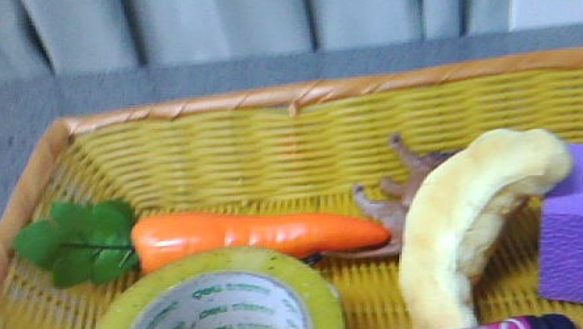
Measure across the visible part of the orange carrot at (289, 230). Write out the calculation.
True span ≈ 13.4 cm
Opposite edges: (135, 245), (375, 222)
Span in the image = sqrt((375 - 135)^2 + (245 - 222)^2) = 241 px
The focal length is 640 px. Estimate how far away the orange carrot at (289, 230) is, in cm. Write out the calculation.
Distance = focal length * true span / span in the image = 640 * 13.4 / 241 = 35.6 cm
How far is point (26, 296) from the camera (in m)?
0.318
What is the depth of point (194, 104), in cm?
40.6
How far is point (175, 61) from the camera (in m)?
0.604
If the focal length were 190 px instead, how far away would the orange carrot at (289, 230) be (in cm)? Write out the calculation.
Distance = focal length * true span / span in the image = 190 * 13.4 / 241 = 10.6 cm
